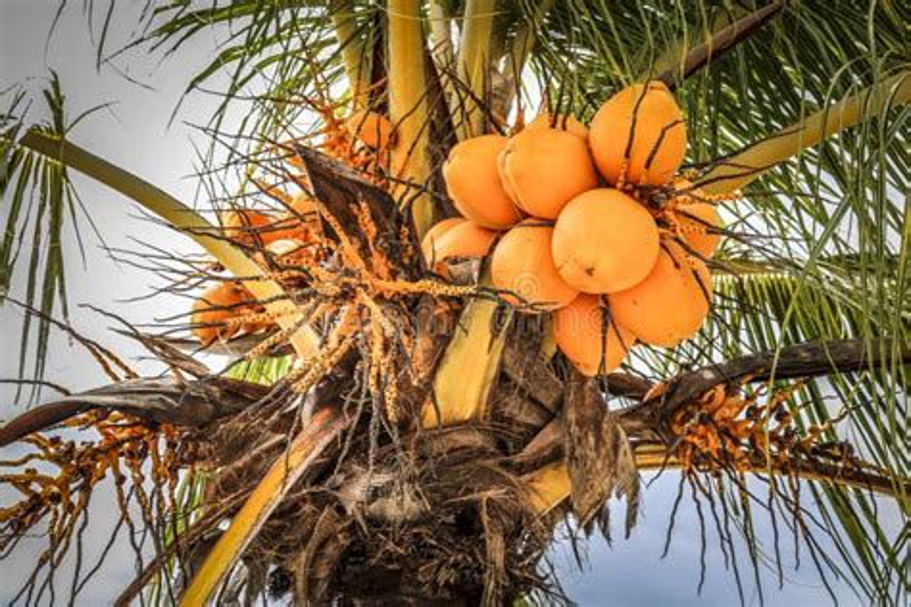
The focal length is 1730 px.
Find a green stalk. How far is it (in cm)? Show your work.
Location: (185, 225)
Endpoints: (31, 129), (316, 337)
Apparent span = √((316 − 31)² + (337 − 129)²) = 353 px
True span ≈ 60.7 cm
Distance from the camera = focal length × true span / apparent span = 1730 × 60.7 / 353 = 297.5 cm
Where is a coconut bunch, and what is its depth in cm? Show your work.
Location: (589, 227)
Endpoints: (454, 150), (708, 292)
Apparent span = √((708 − 454)² + (292 − 150)²) = 291 px
True span ≈ 41.7 cm
Distance from the camera = focal length × true span / apparent span = 1730 × 41.7 / 291 = 247.9 cm
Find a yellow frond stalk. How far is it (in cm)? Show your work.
Location: (467, 367)
Endpoints: (444, 425), (492, 302)
Apparent span = √((492 − 444)² + (425 − 302)²) = 132 px
True span ≈ 21.0 cm
Distance from the camera = focal length × true span / apparent span = 1730 × 21.0 / 132 = 275.2 cm
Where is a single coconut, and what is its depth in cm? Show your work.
Location: (604, 242)
Endpoints: (554, 256), (656, 227)
Apparent span = √((656 − 554)² + (256 − 227)²) = 106 px
True span ≈ 14.7 cm
Distance from the camera = focal length × true span / apparent span = 1730 × 14.7 / 106 = 239.9 cm
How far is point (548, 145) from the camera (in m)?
2.454
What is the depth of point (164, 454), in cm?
285.7
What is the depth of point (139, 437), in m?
2.810
